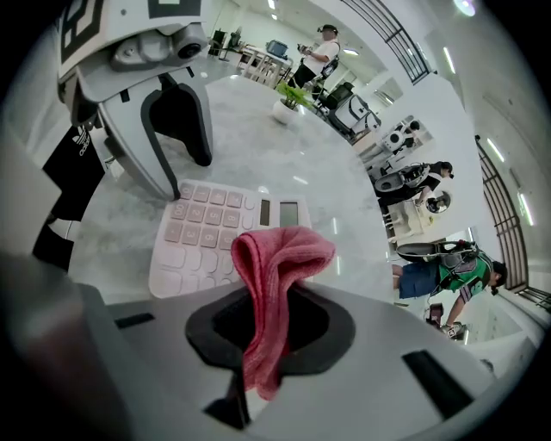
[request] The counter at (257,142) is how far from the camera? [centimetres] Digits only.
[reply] 21.0
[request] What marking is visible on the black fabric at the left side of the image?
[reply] The black fabric bears a white Adidas logo.
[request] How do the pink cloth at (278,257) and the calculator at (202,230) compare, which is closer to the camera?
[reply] pink cloth
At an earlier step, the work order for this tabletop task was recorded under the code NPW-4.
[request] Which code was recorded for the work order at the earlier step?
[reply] The work order was recorded under the code NPW-4.
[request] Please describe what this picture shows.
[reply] A wide-angle view shows a gripper holding a pink cloth above a pale table with a calculator and a small potted plant, while several people are present in the bright room beyond.
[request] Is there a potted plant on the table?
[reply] Yes, there is.
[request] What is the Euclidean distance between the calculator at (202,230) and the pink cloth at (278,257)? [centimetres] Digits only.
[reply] 7.3
